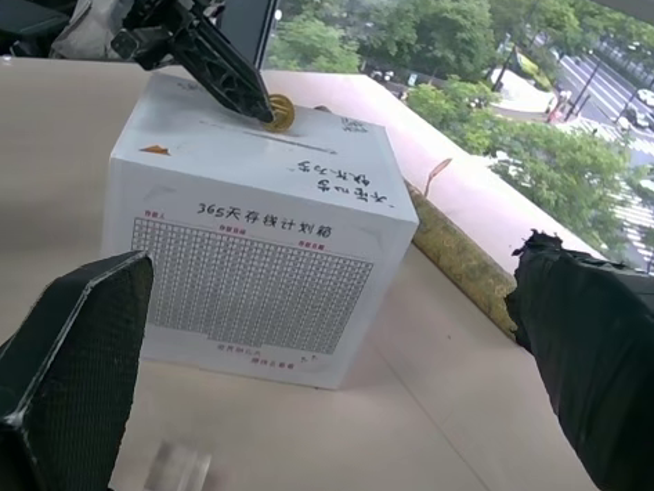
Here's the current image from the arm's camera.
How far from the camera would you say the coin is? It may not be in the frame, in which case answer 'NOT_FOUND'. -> I'd estimate 34.2cm.
